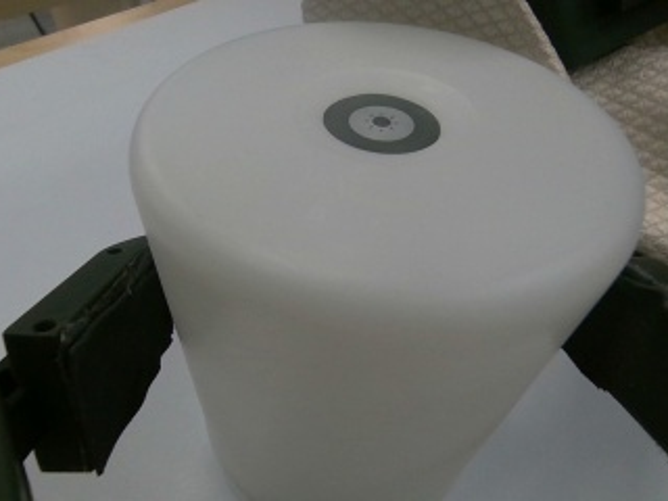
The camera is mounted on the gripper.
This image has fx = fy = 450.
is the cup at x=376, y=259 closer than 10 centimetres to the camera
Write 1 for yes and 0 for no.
1
